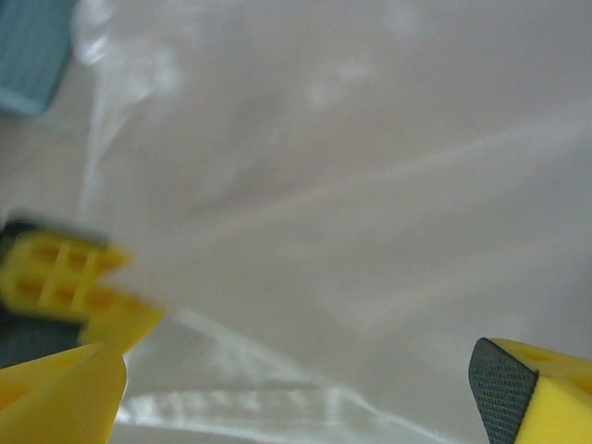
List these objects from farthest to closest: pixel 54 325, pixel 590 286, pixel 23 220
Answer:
pixel 590 286
pixel 23 220
pixel 54 325

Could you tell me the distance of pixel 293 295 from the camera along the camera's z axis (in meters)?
0.25

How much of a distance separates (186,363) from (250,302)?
73 mm

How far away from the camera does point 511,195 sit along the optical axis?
0.21 meters

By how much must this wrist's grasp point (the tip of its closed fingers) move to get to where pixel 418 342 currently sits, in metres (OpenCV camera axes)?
(0.072, 0.034, 0.116)

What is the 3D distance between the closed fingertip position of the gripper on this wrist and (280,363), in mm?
165

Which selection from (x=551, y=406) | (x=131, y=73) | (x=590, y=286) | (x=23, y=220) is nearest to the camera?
(x=551, y=406)

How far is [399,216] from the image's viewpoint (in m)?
0.23

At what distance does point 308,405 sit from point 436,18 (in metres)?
0.28

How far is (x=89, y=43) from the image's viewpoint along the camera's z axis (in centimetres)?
49.9

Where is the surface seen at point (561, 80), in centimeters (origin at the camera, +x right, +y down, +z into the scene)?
(15.6, -8.2, 20.8)

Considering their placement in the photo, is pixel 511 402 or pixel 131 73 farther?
pixel 131 73

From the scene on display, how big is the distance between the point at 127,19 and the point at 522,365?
0.55 meters

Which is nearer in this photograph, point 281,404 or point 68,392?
point 68,392

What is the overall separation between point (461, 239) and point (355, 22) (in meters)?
0.19

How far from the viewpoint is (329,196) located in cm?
26.0

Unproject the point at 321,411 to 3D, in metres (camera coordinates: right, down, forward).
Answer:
(0.019, 0.117, 0.225)

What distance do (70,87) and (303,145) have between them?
0.40 metres

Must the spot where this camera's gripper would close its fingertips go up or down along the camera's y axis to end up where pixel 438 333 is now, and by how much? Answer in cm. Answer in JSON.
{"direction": "down", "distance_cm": 2.7}

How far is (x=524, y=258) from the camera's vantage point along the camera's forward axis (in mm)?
195

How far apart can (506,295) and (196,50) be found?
0.36 metres

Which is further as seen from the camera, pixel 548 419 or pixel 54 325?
pixel 54 325

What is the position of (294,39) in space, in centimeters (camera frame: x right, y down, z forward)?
(0.3, -16.1, 31.7)

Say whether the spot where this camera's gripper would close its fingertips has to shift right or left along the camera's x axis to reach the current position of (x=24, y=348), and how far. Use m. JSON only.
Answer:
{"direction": "left", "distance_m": 0.098}

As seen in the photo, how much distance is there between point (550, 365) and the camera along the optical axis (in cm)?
7.3

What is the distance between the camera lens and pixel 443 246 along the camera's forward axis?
0.22m

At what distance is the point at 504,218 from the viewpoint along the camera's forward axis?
204mm
